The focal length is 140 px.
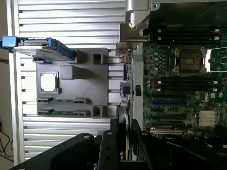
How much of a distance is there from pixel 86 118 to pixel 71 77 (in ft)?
0.622

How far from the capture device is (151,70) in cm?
38.8

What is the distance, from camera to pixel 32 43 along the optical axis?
26.4cm

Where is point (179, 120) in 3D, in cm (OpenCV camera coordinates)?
(18.8, 9.7, 39.1)

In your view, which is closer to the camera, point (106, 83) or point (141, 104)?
point (141, 104)

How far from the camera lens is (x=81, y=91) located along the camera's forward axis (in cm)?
41.8

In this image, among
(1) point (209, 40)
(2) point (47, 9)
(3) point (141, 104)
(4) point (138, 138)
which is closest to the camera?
(4) point (138, 138)

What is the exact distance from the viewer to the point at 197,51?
0.375 meters

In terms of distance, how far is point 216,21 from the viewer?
1.112ft

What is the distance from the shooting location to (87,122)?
1.409 ft

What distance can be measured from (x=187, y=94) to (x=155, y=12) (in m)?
0.246

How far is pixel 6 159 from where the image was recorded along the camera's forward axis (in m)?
1.390

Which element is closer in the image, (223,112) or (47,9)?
(223,112)

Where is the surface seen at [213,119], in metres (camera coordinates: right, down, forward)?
(0.273, 0.090, 0.378)

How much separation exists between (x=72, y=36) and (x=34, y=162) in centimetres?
40.4

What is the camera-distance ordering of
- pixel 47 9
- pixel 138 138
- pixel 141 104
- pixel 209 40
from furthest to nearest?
1. pixel 47 9
2. pixel 209 40
3. pixel 141 104
4. pixel 138 138

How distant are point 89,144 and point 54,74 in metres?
0.357

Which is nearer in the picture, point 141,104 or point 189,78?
point 141,104

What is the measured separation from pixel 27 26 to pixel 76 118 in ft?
1.059

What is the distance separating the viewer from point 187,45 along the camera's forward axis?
0.377m

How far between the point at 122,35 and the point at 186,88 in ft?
1.083

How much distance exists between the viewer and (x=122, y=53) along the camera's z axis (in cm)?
14.5

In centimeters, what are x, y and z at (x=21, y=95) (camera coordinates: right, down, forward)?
(-29.0, 2.8, 43.8)
